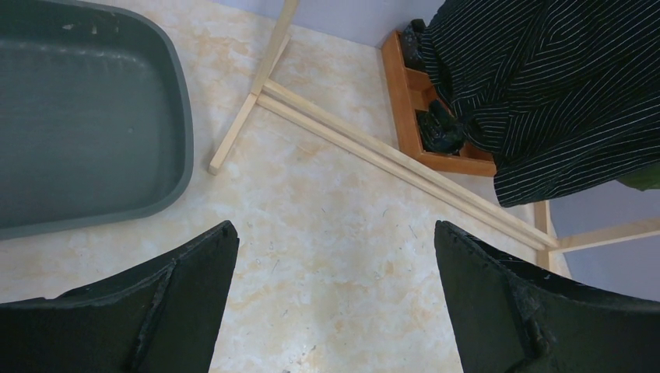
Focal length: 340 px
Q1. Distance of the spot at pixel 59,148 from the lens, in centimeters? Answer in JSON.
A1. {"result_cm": 35.8}

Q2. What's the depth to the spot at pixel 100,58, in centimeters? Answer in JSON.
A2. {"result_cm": 41.0}

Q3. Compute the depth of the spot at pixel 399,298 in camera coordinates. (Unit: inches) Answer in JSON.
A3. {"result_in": 18.7}

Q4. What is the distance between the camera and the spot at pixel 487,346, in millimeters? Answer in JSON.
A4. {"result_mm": 98}

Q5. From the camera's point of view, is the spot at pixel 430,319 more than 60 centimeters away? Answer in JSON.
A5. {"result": false}

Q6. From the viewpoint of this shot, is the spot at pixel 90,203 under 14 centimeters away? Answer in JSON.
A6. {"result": false}

